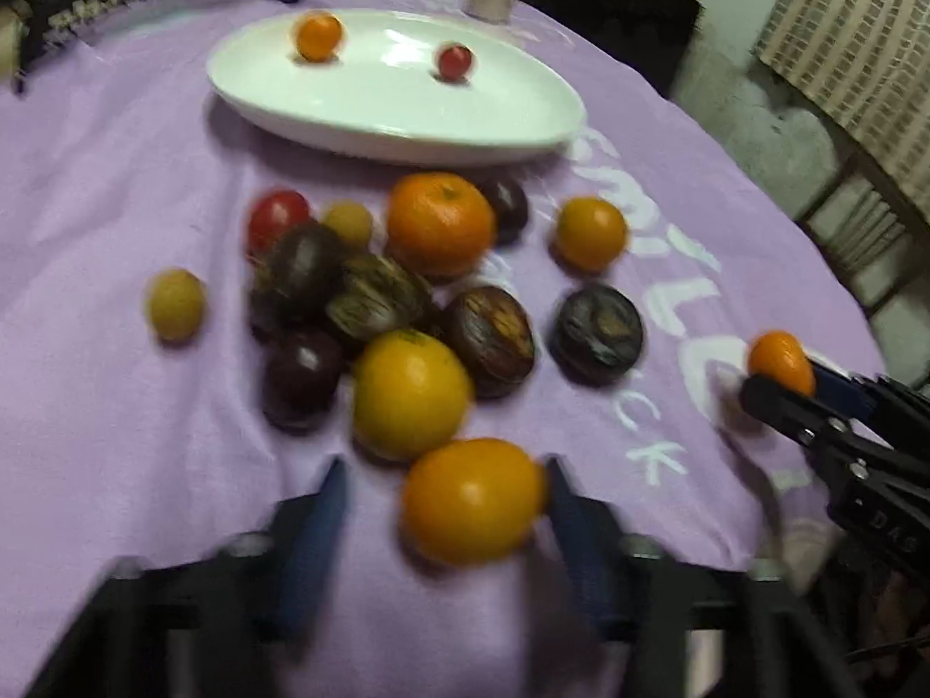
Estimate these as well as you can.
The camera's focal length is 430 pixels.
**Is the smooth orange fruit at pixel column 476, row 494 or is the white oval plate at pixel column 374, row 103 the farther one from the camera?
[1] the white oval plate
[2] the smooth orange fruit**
1

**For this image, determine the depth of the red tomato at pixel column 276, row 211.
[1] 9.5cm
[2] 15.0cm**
2

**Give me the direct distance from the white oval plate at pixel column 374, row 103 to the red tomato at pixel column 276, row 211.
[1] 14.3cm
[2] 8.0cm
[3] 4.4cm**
1

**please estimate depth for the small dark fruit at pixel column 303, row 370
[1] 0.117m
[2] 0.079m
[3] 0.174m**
1

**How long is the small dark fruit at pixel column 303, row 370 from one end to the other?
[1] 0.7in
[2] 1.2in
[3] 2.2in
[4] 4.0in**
2

